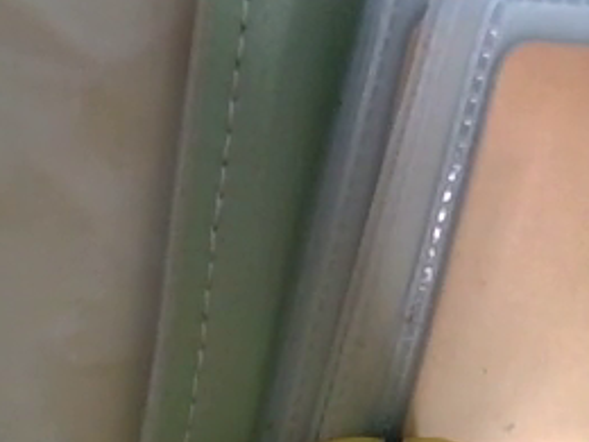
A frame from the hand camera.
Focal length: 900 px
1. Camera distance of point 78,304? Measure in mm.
85
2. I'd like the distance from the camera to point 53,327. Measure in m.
0.085
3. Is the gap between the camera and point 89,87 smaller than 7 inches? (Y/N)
Y.
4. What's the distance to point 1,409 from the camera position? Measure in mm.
86
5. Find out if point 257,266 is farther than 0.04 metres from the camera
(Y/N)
Y.
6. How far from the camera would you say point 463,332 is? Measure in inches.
3.5
